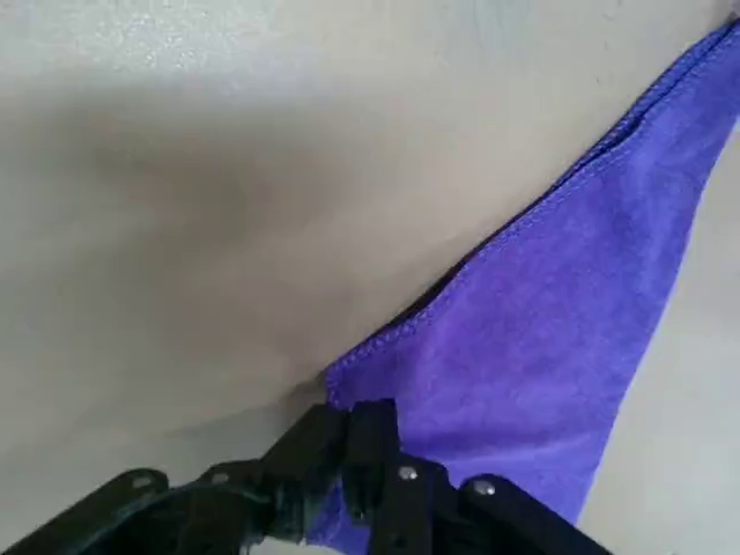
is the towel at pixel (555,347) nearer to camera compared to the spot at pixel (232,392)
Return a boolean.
False
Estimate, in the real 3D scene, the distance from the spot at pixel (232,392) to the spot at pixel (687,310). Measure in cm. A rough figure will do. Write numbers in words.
Twenty-four centimetres.
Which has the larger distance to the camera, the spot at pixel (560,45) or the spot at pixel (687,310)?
The spot at pixel (687,310).
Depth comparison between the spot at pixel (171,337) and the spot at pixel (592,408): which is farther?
The spot at pixel (592,408).
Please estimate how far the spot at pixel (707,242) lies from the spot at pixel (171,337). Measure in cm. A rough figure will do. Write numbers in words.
Twenty-five centimetres.
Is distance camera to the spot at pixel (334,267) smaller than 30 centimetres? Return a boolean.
True
